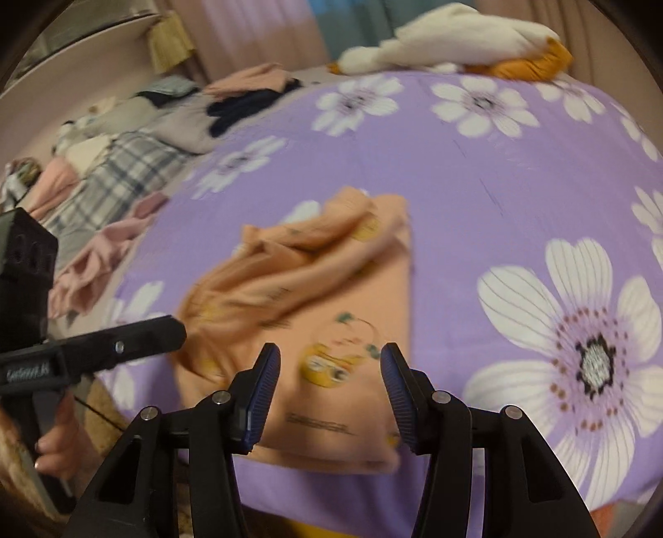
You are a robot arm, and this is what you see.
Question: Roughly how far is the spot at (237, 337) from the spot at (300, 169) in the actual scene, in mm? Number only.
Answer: 342

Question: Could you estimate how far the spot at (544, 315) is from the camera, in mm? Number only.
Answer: 145

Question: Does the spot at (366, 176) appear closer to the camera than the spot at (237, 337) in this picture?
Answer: no

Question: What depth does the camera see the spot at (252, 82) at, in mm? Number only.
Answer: 577

